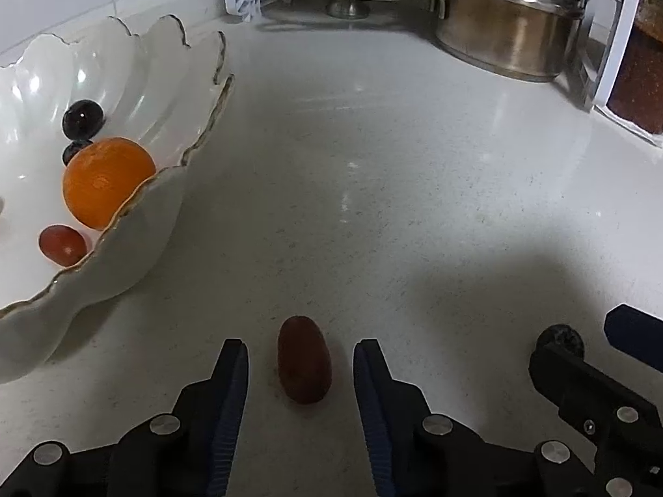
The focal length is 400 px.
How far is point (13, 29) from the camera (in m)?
0.25
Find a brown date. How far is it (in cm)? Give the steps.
Pixel: (303, 360)
Opposite edges: (276, 361), (331, 361)
Size in pixels = 331 − 276 = 55 px
Physical size ≈ 1.9 cm
Depth = focal length × physical size ÷ size in pixels = 400 × 1.9 ÷ 55 = 13.8 cm
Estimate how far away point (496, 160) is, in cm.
22.7
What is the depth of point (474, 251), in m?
0.18
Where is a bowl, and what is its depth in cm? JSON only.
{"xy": [123, 255], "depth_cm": 11.2}
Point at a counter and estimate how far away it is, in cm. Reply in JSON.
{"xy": [435, 197], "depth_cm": 20.3}
